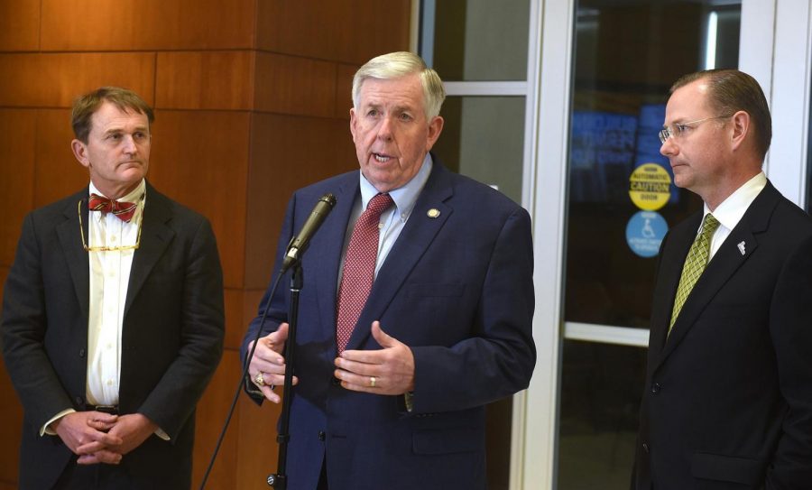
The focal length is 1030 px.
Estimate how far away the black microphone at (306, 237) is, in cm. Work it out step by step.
Opposite edges: (330, 193), (282, 270)
Physical span parallel to the image plane ~ 21.2 cm
Span in the image = sqrt((330 - 282)**2 + (270 - 193)**2) = 91 px
Distance = focal length * physical span / span in the image = 1030 * 21.2 / 91 = 240.0 cm
